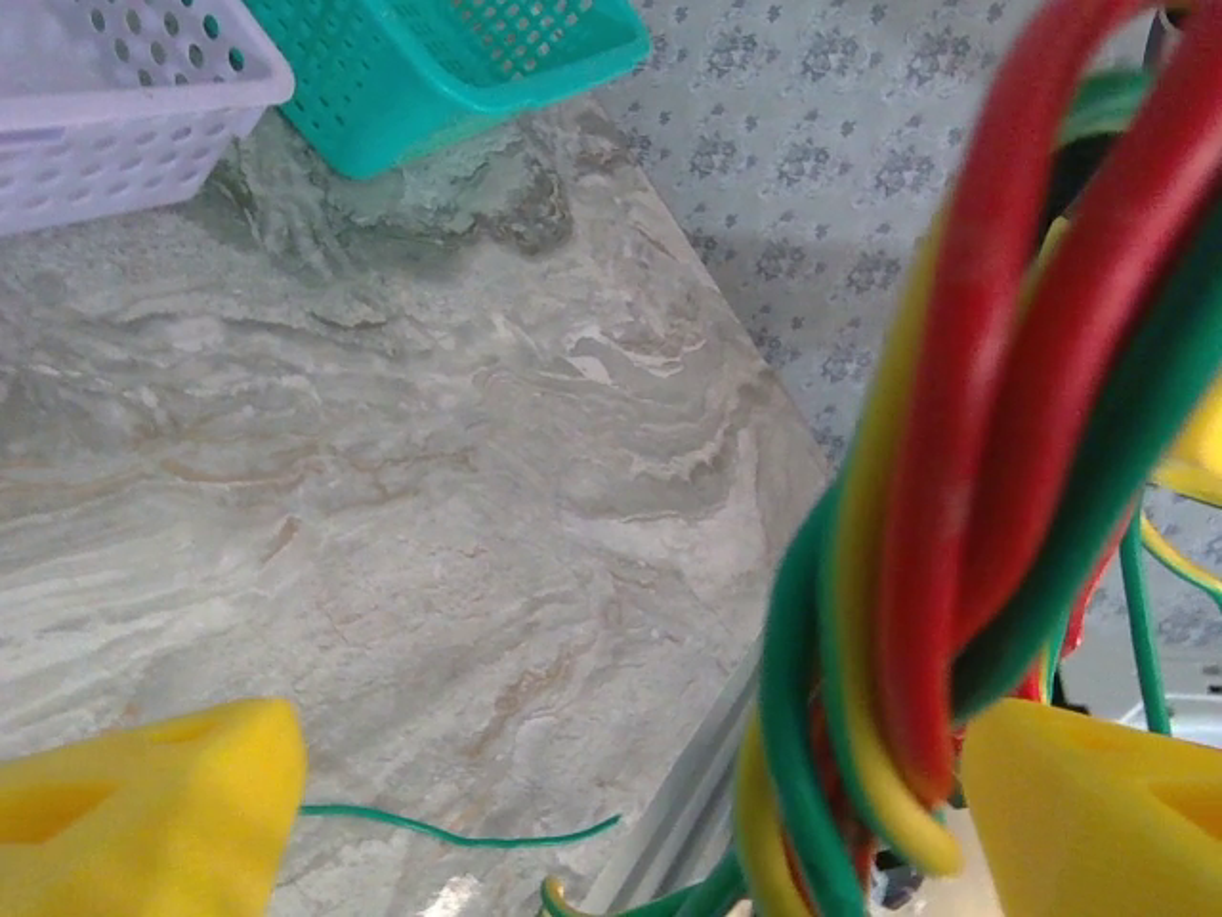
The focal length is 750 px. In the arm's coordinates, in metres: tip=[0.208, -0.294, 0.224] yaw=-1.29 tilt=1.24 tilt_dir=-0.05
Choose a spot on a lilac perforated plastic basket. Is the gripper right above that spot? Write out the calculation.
Lilac perforated plastic basket: pixel (125, 94)
Spot straight below the gripper: (145, 904)
Offset right in the image ≈ -0.104 m
Offset up in the image ≈ 0.201 m
Image right, in the arm's axes = (cos(yaw), sin(yaw)) = (cos(-1.29), sin(-1.29)) = (0.277, -0.961)
Image up, in the arm's axes = (-sin(yaw), cos(yaw)) = (0.961, 0.277)
Move = offset right × image right + offset up × image up = -0.104 × (0.277, -0.961) + 0.201 × (0.961, 0.277) = (0.164, 0.156) m
Target = tip + move = (0.208, -0.294) + (0.164, 0.156) = (0.372, -0.138) m
Length of the move = √(0.164² + 0.156²) = 0.226 m
Lined up (within 0.02 m)? 0.226 ≥ 0.02, so no
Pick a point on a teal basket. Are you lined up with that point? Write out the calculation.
Teal basket: pixel (401, 77)
Spot straight below the gripper: (145, 904)
Offset right in the image ≈ -0.034 m, after correcting for the viewing angle (in raw pixels, the point is right of the landing spot)
Offset up in the image ≈ 0.296 m
Image right, in the arm's axes = (cos(yaw), sin(yaw)) = (cos(-1.29), sin(-1.29)) = (0.277, -0.961)
Image up, in the arm's axes = (-sin(yaw), cos(yaw)) = (0.961, 0.277)
Move = offset right × image right + offset up × image up = -0.034 × (0.277, -0.961) + 0.296 × (0.961, 0.277) = (0.275, 0.115) m
Target = tip + move = (0.208, -0.294) + (0.275, 0.115) = (0.483, -0.179) m
Length of the move = √(0.275² + 0.115²) = 0.298 m
Lined up (within 0.02 m)? 0.298 ≥ 0.02, so no
